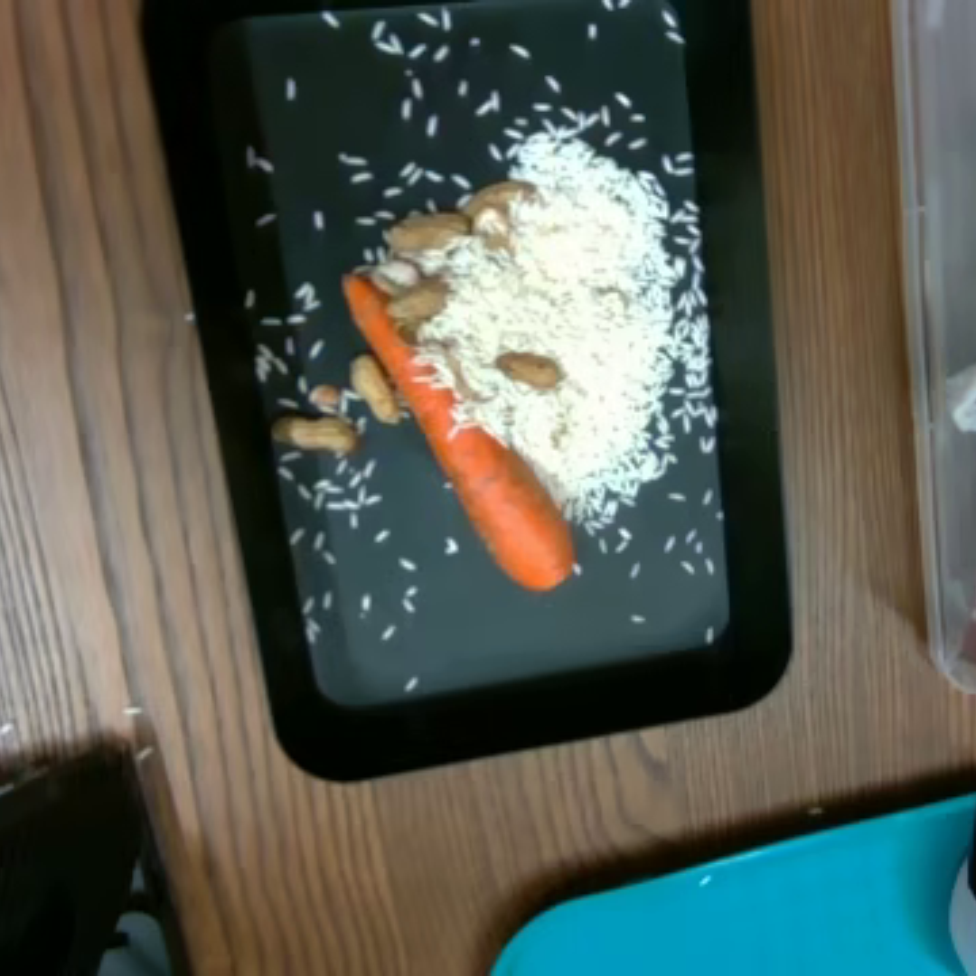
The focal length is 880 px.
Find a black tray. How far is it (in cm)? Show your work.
Location: (516, 668)
Endpoints: (211, 392), (768, 353)
Size in pixels = √((768 − 211)² + (392 − 353)²) = 558 px
Actual size ≈ 20.4 cm
Distance = focal length × actual size ÷ size in pixels = 880 × 20.4 ÷ 558 = 32.2 cm
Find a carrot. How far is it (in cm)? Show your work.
Location: (516, 516)
Endpoints: (354, 275), (560, 584)
Size in pixels = √((560 − 354)² + (584 − 275)²) = 371 px
Actual size ≈ 12.9 cm
Distance = focal length × actual size ÷ size in pixels = 880 × 12.9 ÷ 371 = 30.6 cm
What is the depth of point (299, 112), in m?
0.29
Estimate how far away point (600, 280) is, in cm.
31.6
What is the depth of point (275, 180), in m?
0.30
